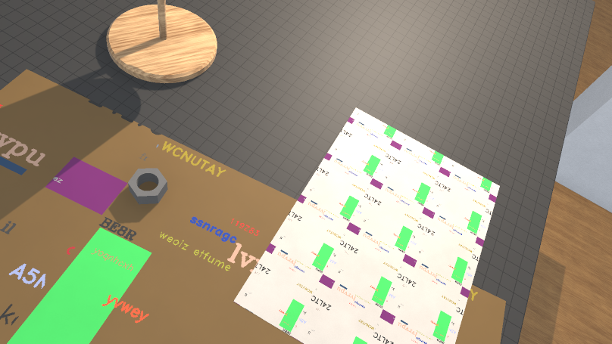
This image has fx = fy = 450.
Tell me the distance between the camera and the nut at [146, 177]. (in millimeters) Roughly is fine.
Roughly 464 mm
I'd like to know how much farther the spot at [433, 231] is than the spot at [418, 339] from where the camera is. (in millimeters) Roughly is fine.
Roughly 70 mm
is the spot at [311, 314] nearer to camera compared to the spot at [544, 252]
Yes
